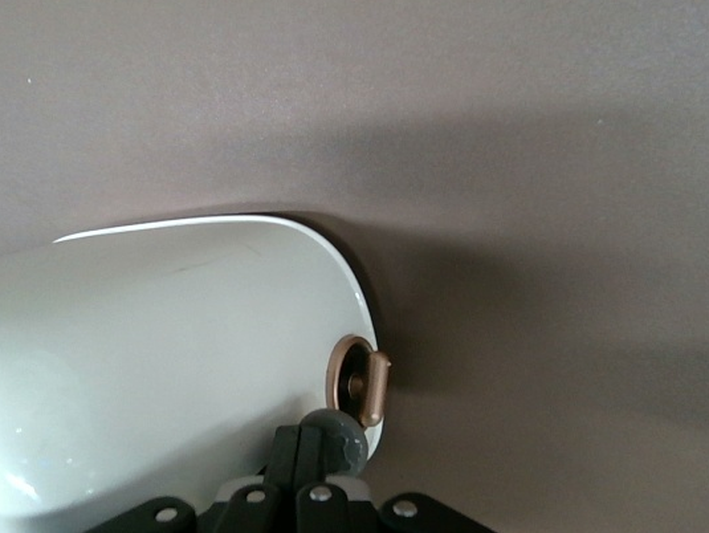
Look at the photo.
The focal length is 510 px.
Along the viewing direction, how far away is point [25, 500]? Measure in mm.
Its depth is about 105 millimetres.
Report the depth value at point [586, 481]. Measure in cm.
Close to 22 centimetres.
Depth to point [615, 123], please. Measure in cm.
Its depth is about 18 centimetres.
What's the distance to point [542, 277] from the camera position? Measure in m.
That's 0.20 metres.
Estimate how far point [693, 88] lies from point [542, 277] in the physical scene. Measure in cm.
Best guess: 8 centimetres.
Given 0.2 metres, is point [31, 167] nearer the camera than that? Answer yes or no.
No
